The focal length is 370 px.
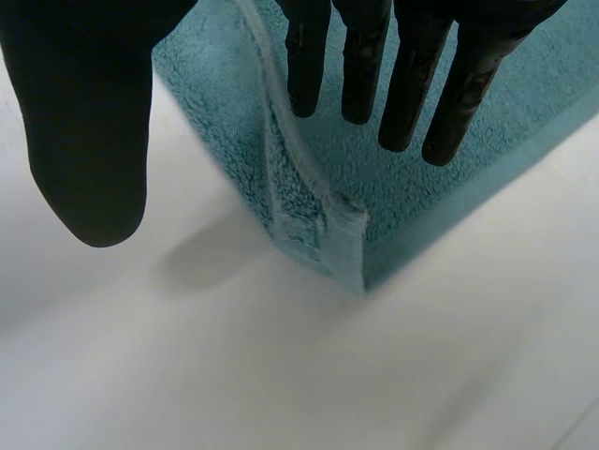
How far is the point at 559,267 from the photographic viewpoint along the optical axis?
0.200 meters

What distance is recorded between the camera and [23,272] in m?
0.170

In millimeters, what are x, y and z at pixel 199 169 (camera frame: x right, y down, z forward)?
(-49, -27, 187)

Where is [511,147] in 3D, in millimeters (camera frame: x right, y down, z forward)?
(127, -44, 215)

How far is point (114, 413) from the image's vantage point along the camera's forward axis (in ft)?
0.516

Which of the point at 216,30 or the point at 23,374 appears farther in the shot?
the point at 216,30

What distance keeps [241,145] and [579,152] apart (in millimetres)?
205

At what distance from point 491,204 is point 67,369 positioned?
0.227 m

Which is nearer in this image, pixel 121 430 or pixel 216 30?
pixel 121 430

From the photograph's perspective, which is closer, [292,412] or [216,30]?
[292,412]

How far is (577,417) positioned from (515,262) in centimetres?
7.7

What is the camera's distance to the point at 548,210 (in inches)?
8.23

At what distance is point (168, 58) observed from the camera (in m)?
0.196

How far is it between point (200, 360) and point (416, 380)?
0.101m

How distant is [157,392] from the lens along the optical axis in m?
0.161

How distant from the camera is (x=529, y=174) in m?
0.213

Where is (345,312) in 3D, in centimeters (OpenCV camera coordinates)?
(2.4, 4.4, 17.9)

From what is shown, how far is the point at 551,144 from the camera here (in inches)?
8.68

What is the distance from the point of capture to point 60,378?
16.2 centimetres

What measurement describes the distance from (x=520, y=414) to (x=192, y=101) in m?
0.224

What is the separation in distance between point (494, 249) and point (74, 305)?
21.3 cm
